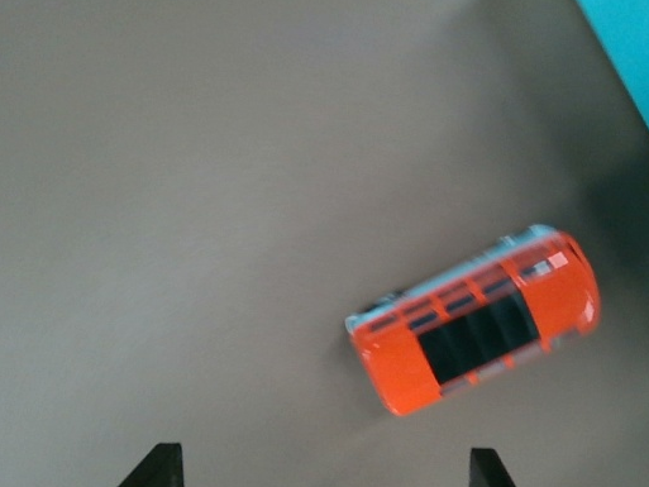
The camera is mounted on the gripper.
tool-frame move to the bus:
62 millimeters right; 34 millimeters up; 58 millimeters forward
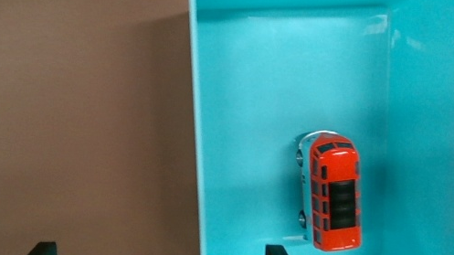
tool-frame move to the blue box at (276, 85):
111 millimeters right; 74 millimeters up; 235 millimeters forward
